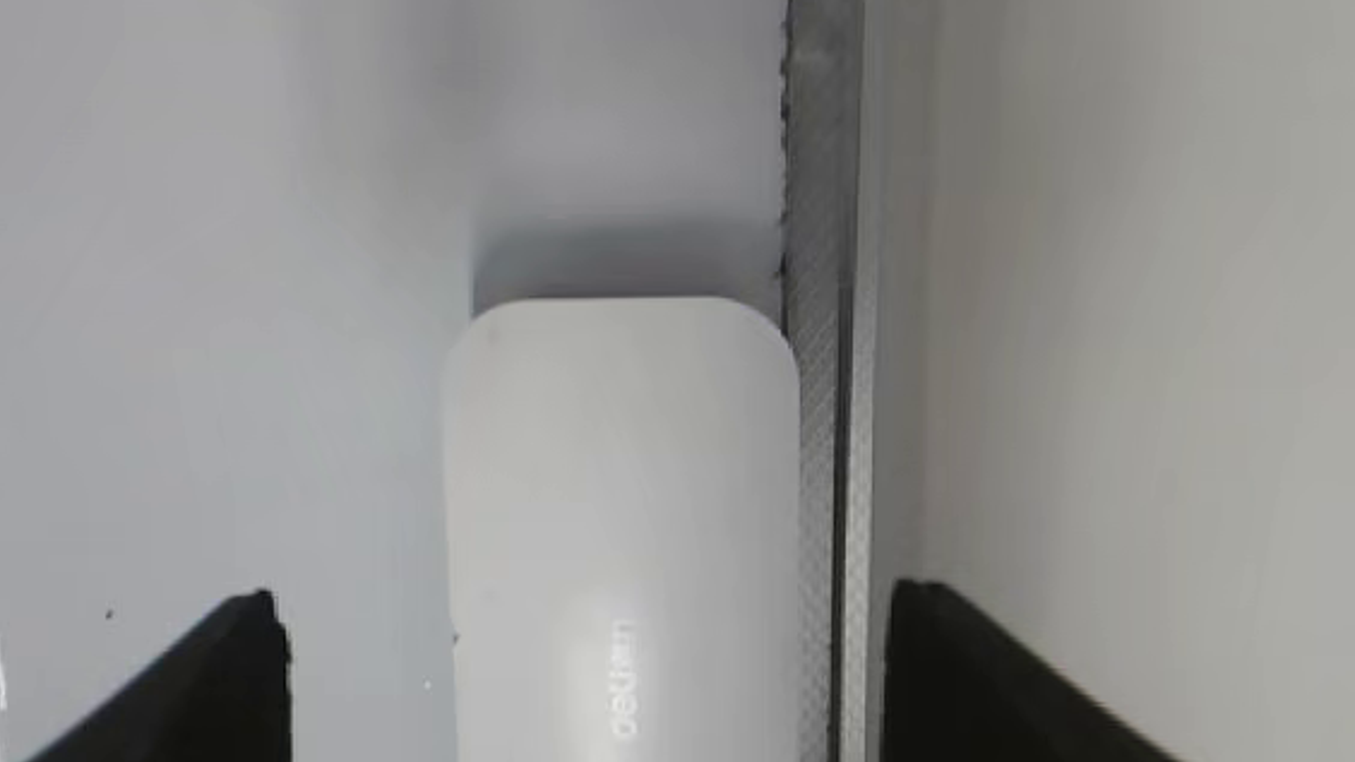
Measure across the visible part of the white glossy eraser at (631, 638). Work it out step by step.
True size ≈ 6.7 cm
Edge pixels: (460, 638), (796, 638)
Size in pixels = 796 - 460 = 336 px
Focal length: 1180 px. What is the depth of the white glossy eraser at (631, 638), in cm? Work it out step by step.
Distance = focal length * true size / size in pixels = 1180 * 6.7 / 336 = 23.5 cm
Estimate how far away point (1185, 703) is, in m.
0.250
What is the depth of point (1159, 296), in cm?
23.1
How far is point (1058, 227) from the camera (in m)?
0.228
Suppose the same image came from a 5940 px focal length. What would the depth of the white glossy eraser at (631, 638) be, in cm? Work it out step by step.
Distance = focal length * true size / size in pixels = 5940 * 6.7 / 336 = 118.4 cm
